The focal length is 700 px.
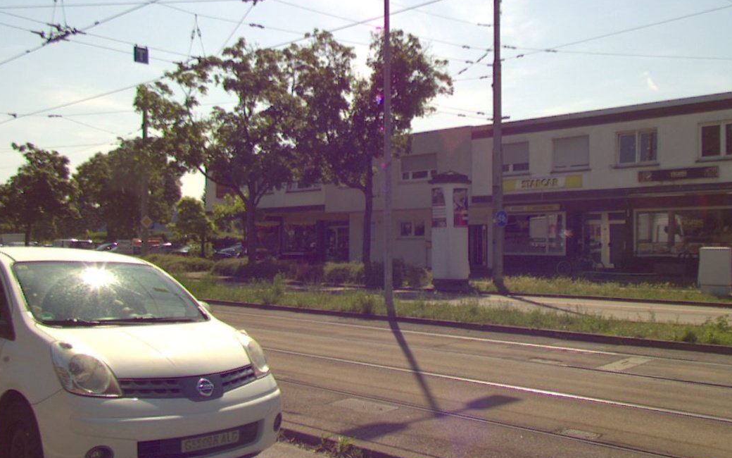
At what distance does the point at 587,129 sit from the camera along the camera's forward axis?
97.0ft

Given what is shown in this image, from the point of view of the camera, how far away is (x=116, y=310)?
594cm

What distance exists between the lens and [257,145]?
1380 inches

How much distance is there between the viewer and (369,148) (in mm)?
31189

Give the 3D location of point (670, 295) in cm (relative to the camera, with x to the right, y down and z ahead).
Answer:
(935, 197, 2133)

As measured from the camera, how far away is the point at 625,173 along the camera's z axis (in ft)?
93.4

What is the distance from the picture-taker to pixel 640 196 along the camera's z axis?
28784 mm

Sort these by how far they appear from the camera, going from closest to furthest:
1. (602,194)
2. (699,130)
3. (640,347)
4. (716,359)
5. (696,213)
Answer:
1. (716,359)
2. (640,347)
3. (699,130)
4. (602,194)
5. (696,213)

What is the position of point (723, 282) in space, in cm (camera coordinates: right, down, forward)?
(1063, 154, 2066)

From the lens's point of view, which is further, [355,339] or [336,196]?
[336,196]

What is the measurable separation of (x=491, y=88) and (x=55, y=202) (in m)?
40.1

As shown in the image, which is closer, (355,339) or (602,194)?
(355,339)

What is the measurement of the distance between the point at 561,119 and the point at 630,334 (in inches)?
824

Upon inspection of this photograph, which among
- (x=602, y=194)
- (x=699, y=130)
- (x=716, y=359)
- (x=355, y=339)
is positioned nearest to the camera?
(x=716, y=359)

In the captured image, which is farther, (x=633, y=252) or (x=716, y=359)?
(x=633, y=252)

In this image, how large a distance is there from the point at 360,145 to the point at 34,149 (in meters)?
36.6

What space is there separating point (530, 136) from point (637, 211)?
5.60m

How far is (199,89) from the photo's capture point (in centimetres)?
3418

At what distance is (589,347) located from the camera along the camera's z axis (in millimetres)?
10652

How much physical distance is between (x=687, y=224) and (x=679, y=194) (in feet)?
8.02

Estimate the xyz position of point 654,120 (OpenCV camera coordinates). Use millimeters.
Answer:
(11471, -4177, 27684)

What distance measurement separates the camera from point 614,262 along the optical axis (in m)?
31.7

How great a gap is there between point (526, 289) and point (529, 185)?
8721 mm
